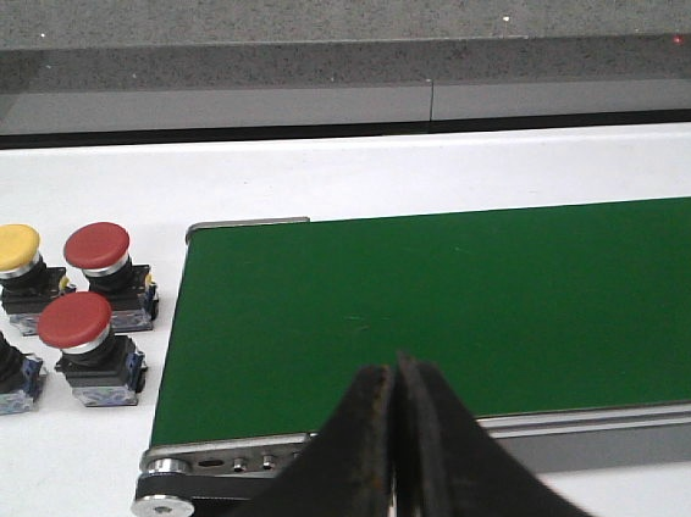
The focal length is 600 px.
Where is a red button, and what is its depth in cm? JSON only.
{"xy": [95, 246], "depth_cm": 36.7}
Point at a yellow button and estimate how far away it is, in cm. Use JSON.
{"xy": [20, 240], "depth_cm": 36.9}
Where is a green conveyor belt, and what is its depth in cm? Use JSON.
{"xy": [598, 305], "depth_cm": 34.4}
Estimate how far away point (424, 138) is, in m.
0.570
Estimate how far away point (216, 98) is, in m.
0.537
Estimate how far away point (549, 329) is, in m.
0.332
